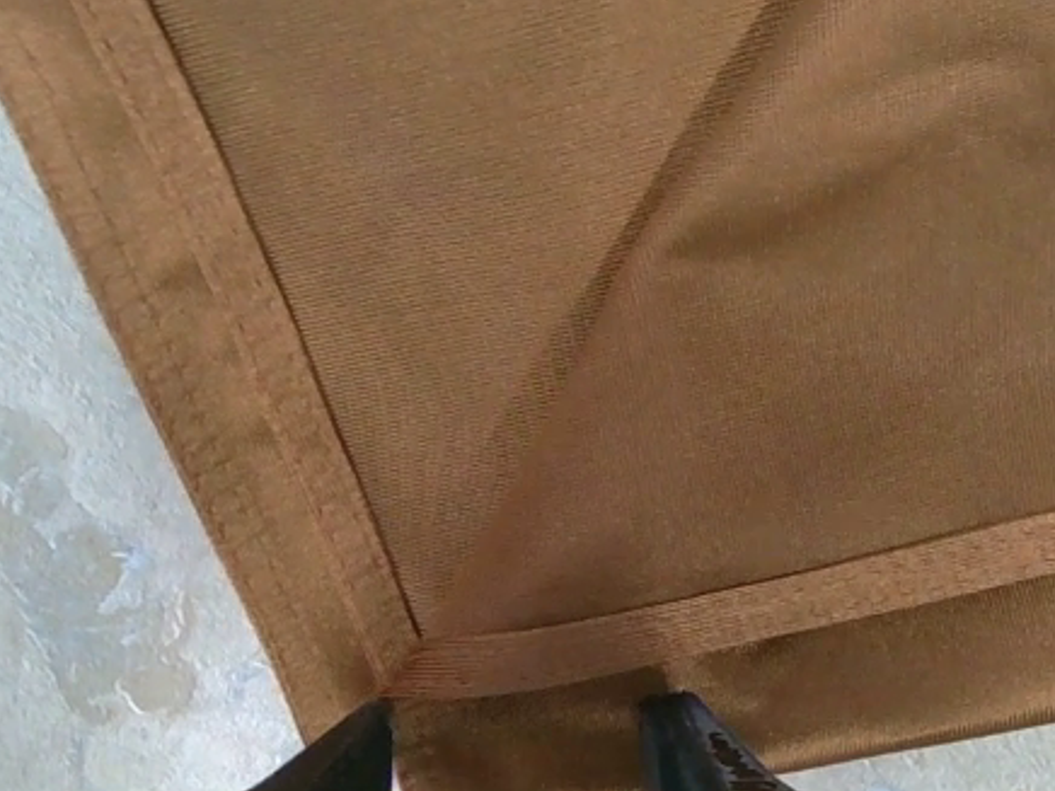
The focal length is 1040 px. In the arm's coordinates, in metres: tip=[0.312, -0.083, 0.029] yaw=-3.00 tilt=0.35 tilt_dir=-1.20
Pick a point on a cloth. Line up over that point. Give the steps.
Cloth: pixel (894, 344)
Going straight down, the gripper lands at: (537, 692)
Error right in the image: about 0.046 m
Error up in the image: about 0.052 m
Image right, in the arm's axes = (cos(yaw), sin(yaw)) = (cos(-3.00), sin(-3.00)) = (-0.990, -0.141)
Image up, in the arm's axes = (-sin(yaw), cos(yaw)) = (0.141, -0.990)
Move = error right * image right + error up * image up = 0.046 * (-0.990, -0.141) + 0.052 * (0.141, -0.990) = (-0.038, -0.058) m
Target = tip + move = (0.312, -0.083) + (-0.038, -0.058) = (0.274, -0.141) m
Length of the move = sqrt((-0.038)^2 + (-0.058)^2) = 0.069 m
Lined up to begin with (within 0.02 m)? 0.069 >= 0.02, so no
